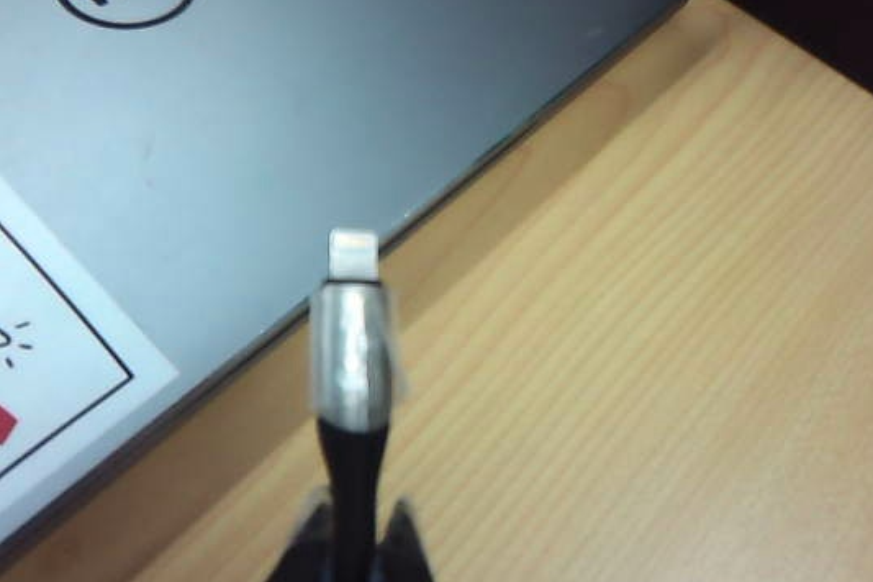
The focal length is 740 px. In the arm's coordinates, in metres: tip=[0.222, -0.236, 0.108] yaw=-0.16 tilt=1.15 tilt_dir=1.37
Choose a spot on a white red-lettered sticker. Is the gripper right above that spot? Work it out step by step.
White red-lettered sticker: pixel (18, 359)
Going straight down, the gripper lands at: (358, 529)
Offset right in the image: about -0.075 m
Offset up in the image: about 0.046 m
Image right, in the arm's axes = (cos(yaw), sin(yaw)) = (cos(-0.16), sin(-0.16)) = (0.987, -0.159)
Image up, in the arm's axes = (-sin(yaw), cos(yaw)) = (0.159, 0.987)
Move = offset right * image right + offset up * image up = -0.075 * (0.987, -0.159) + 0.046 * (0.159, 0.987) = (-0.067, 0.057) m
New position = tip + move = (0.222, -0.236) + (-0.067, 0.057) = (0.155, -0.179) m
Distance to move = sqrt((-0.067)^2 + 0.057^2) = 0.088 m
Lined up (within 0.02 m)? 0.088 >= 0.02, so no
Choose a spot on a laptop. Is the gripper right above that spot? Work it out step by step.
Laptop: pixel (185, 56)
Going straight down, the gripper lands at: (358, 529)
Offset right in the image: about -0.059 m
Offset up in the image: about 0.138 m
Image right, in the arm's axes = (cos(yaw), sin(yaw)) = (cos(-0.16), sin(-0.16)) = (0.987, -0.159)
Image up, in the arm's axes = (-sin(yaw), cos(yaw)) = (0.159, 0.987)
Move = offset right * image right + offset up * image up = -0.059 * (0.987, -0.159) + 0.138 * (0.159, 0.987) = (-0.036, 0.146) m
New position = tip + move = (0.222, -0.236) + (-0.036, 0.146) = (0.186, -0.090) m
Distance to move = sqrt((-0.036)^2 + 0.146^2) = 0.150 m
Lined up (within 0.02 m)? 0.150 >= 0.02, so no
